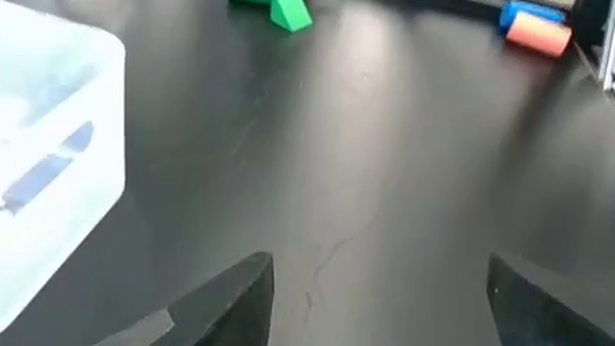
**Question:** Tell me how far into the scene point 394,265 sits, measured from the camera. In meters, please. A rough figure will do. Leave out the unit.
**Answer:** 0.25

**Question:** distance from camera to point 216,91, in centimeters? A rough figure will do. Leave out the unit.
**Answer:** 35

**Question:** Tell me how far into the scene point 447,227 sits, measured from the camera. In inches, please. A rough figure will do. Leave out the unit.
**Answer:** 11

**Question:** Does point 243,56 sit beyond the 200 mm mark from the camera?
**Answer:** Yes

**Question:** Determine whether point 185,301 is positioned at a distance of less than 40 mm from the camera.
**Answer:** No

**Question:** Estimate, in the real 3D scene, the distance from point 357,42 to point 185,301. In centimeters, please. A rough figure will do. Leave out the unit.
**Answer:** 39

